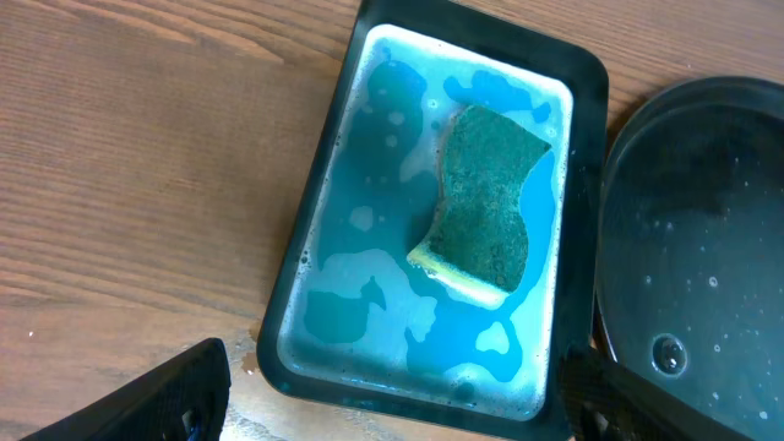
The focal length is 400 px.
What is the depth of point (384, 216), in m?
0.264
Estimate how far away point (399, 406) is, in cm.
22.6
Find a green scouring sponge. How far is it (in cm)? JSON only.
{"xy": [469, 252], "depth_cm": 24.2}
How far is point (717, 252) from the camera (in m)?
0.314
